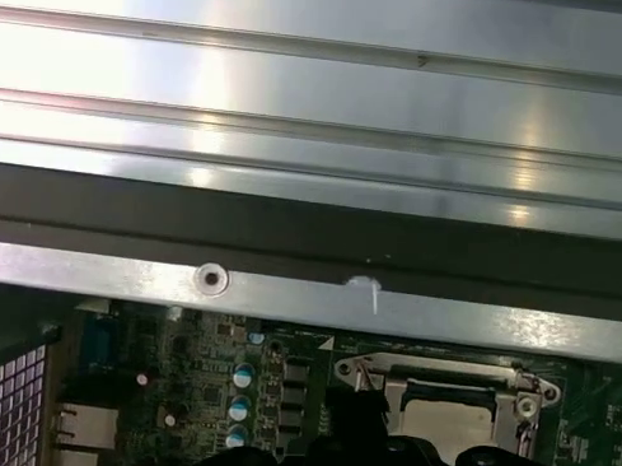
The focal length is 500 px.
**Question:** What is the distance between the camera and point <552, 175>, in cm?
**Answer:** 24.9

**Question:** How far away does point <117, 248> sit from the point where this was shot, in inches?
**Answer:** 3.1

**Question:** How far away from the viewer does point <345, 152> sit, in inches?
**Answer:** 9.9

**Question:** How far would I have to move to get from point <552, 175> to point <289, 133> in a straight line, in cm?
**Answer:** 13.5

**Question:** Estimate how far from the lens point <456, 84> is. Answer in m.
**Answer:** 0.248

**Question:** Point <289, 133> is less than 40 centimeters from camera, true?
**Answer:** yes

